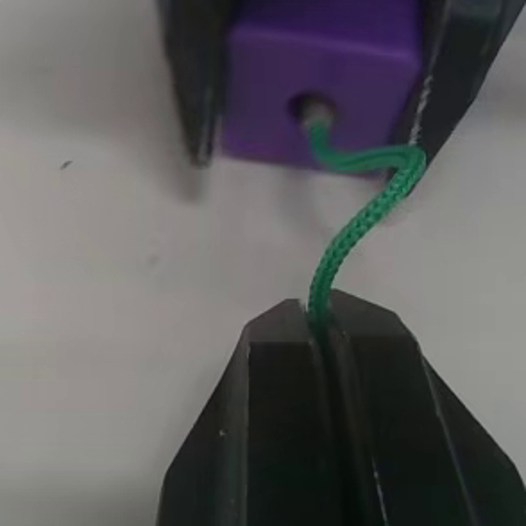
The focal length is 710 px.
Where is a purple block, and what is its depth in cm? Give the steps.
Location: (328, 22)
Opposite edges: (230, 32), (420, 59)
Span in pixels = sqrt((420 - 230)^2 + (59 - 32)^2) = 192 px
Physical span ≈ 2.6 cm
Distance = focal length * physical span / span in pixels = 710 * 2.6 / 192 = 9.6 cm
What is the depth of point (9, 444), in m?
0.097
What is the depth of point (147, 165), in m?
0.122
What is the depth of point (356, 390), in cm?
7.0
